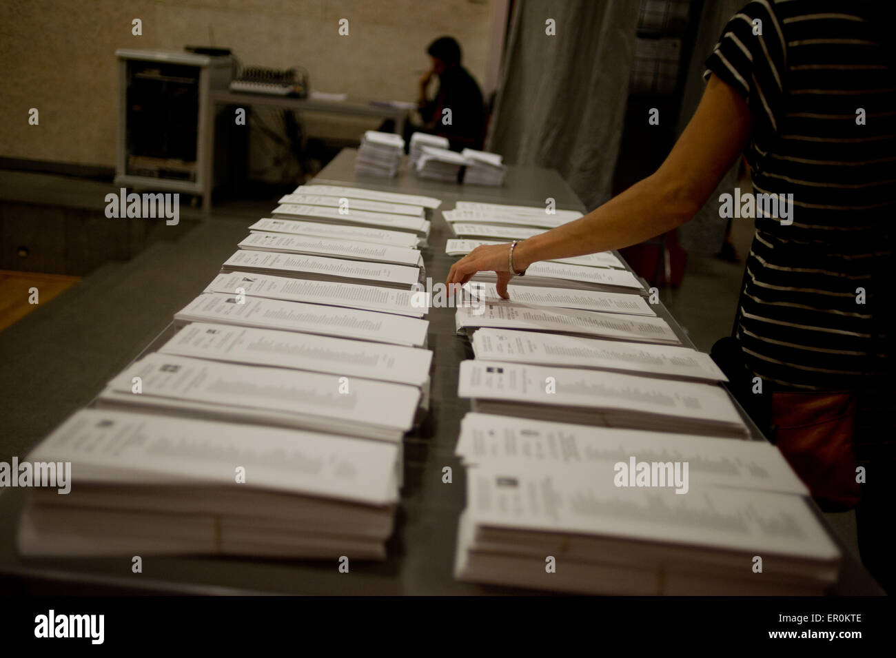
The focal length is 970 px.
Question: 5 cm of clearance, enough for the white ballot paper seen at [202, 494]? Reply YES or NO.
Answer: NO

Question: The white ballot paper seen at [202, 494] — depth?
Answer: Estimated at 78.4 cm.

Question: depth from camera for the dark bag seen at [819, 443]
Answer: About 106.7 cm.

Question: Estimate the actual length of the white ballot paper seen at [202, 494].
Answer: Approximately 29.4 cm.

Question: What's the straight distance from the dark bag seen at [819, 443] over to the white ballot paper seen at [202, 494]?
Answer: Approximately 66.8 cm.

